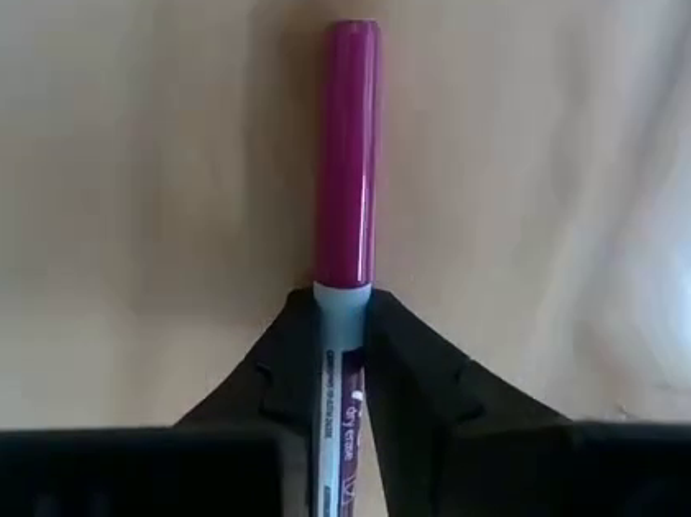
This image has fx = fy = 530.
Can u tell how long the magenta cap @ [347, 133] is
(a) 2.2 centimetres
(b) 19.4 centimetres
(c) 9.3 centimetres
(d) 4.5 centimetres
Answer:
d
